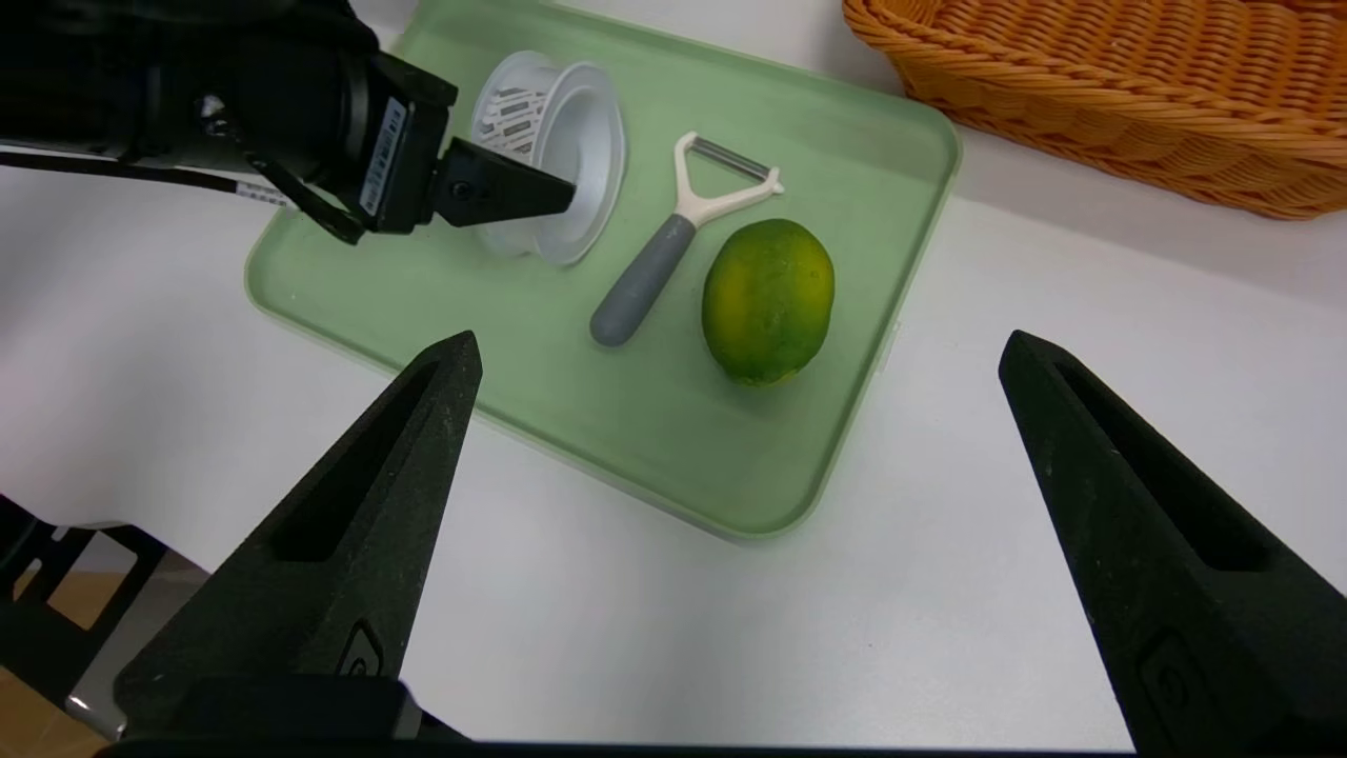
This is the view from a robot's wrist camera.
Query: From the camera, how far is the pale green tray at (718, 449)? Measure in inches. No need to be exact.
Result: 14 inches
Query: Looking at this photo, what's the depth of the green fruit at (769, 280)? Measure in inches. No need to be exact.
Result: 12 inches
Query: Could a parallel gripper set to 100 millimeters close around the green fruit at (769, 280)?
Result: Yep
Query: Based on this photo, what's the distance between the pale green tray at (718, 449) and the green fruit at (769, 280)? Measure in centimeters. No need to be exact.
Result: 9 centimeters
